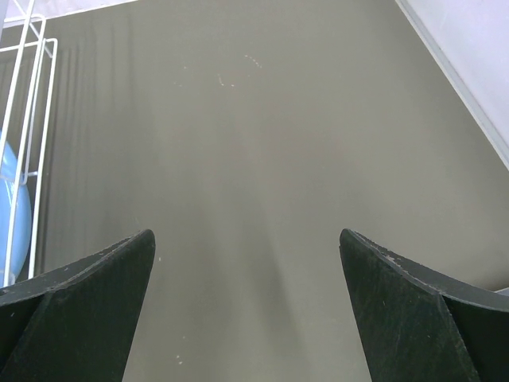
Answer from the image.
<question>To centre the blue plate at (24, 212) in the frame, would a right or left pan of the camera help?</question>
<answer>left</answer>
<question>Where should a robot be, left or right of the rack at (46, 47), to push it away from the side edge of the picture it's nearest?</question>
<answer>left</answer>
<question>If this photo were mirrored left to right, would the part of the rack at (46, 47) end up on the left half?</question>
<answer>no</answer>
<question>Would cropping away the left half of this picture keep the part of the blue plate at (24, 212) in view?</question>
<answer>no</answer>
